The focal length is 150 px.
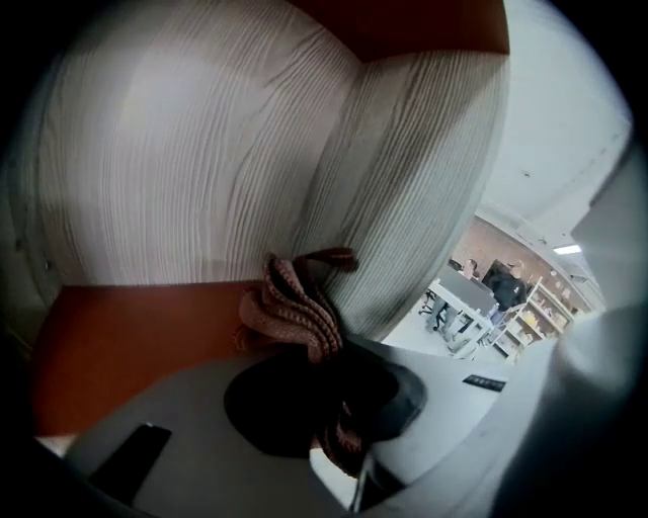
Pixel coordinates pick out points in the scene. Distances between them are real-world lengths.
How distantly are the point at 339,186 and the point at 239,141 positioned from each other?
8.8 cm

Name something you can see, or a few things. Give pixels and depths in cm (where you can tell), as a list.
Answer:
- cloth (294,309): 9.1 cm
- red panel (132,324)

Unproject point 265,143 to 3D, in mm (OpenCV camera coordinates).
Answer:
(-47, -94, 103)

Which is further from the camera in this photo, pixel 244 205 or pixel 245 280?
pixel 245 280

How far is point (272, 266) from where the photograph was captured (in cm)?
10.2

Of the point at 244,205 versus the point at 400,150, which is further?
the point at 244,205

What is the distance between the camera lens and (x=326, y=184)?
0.12 meters

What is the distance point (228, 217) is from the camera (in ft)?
0.40

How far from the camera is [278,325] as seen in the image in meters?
0.09

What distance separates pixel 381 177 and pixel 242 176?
109 mm

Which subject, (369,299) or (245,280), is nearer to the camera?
(369,299)

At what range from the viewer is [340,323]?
108 mm

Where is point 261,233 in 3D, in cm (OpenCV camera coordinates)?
(-6.1, -2.5, 14.3)

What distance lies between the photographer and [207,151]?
0.09 meters

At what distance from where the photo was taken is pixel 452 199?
73 mm

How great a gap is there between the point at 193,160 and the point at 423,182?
0.16 meters

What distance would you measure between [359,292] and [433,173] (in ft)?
0.28

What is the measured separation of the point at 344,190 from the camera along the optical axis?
0.10m
